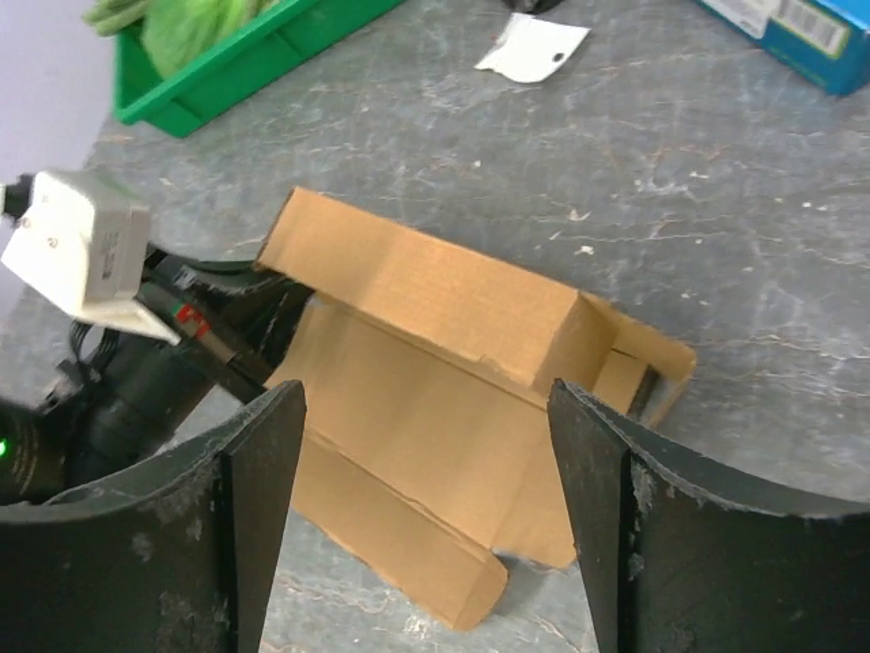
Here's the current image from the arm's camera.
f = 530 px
If a hook dragged the blue carton at pixel (820, 37) horizontally until it reached the nearer side edge of the picture, would it move right or left?
right

Turned upside down by a half turn, would the image show the white paper tag at pixel (753, 26) in its right half?
no

Viewed in portrait after a clockwise quarter-turn, does the blue carton at pixel (820, 37) lie toward the bottom or top?
bottom

If this image is rotated 90 degrees clockwise, would the white paper tag at pixel (753, 26) end up below or above the gripper?
below

